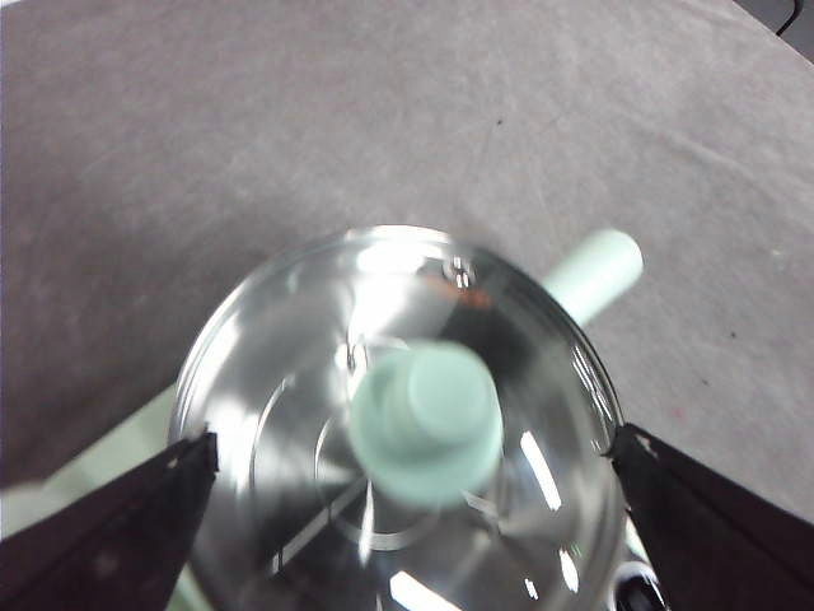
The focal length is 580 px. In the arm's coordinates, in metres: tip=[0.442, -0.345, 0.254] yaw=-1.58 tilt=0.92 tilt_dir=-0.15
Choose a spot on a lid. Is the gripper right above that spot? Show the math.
Lid: at (337, 512)
Going straight down, the gripper lands at: (388, 500)
Error right in the picture ~ -0.011 m
Error up in the picture ~ 0.007 m, ignoring height (the point only appears below the landing spot because of the viewpoint)
Picture right, in the arm's axes = (cos(yaw), sin(yaw)) = (cos(-1.58), sin(-1.58)) = (-0.009, -1.000)
Picture up, in the arm's axes = (-sin(yaw), cos(yaw)) = (1.000, -0.009)
Move = error right * picture right + error up * picture up = -0.011 * (-0.009, -1.000) + 0.007 * (1.000, -0.009) = (0.007, 0.011) m
New position = tip + move = (0.442, -0.345) + (0.007, 0.011) = (0.449, -0.334) m
Length of the move = sqrt(0.007**2 + 0.011**2) = 0.013 m
Lined up (within 0.02 m)? 0.013 < 0.02, so yes
